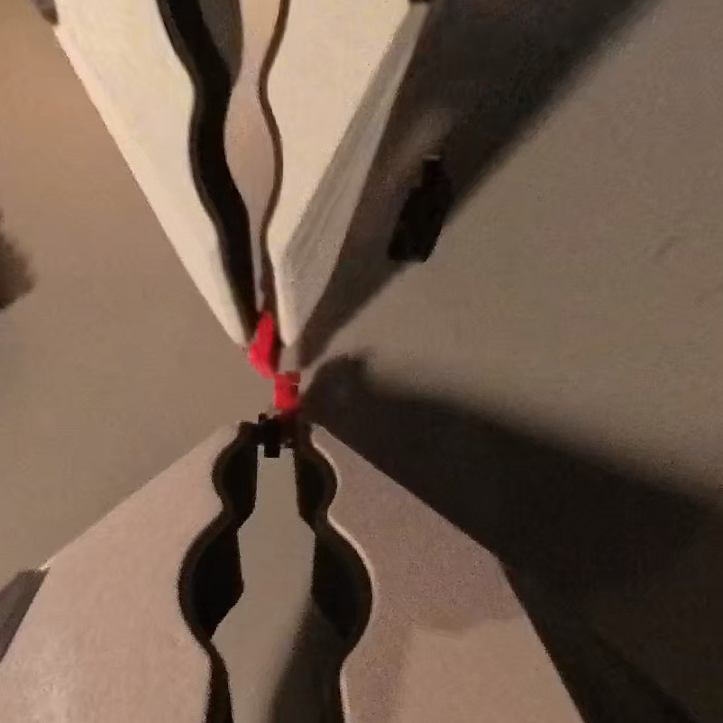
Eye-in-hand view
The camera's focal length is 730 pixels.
Relative to the point at <202, 490>, the point at <476, 341> is further back by 0.05 m.
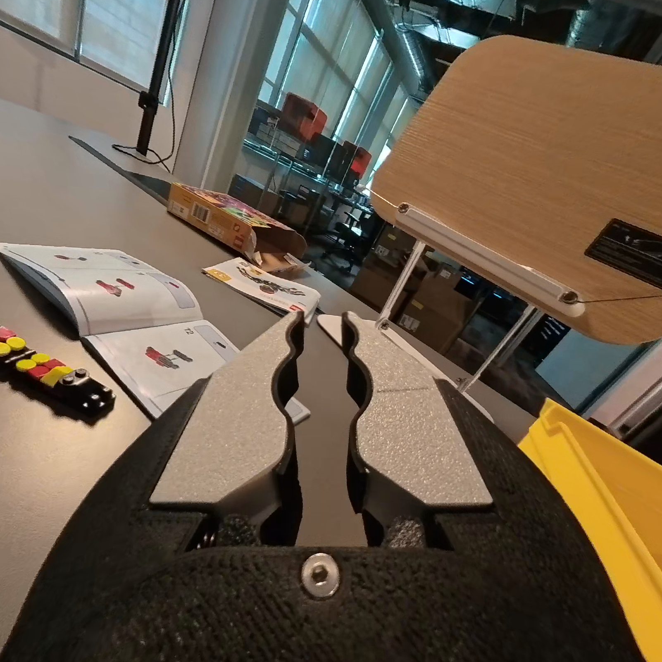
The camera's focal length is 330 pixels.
Relative to the stand @ <549, 171>, the opened lego box @ <227, 223> is further back by 0.15 m.
